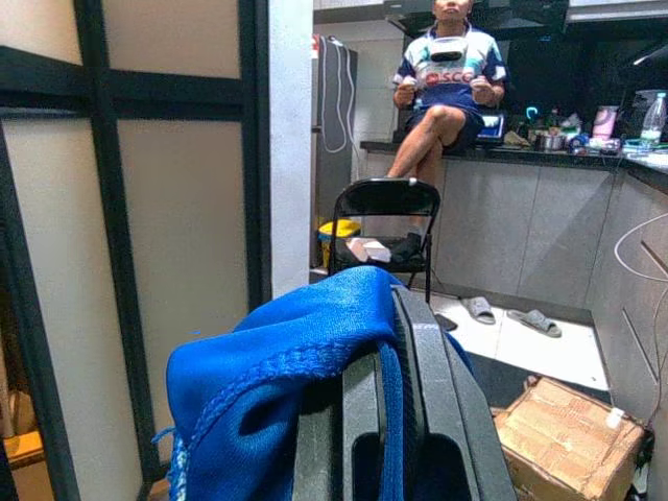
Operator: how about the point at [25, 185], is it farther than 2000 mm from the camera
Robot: No
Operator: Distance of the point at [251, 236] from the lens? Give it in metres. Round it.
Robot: 1.08 m
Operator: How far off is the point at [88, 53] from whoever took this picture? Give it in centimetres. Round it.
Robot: 76 cm
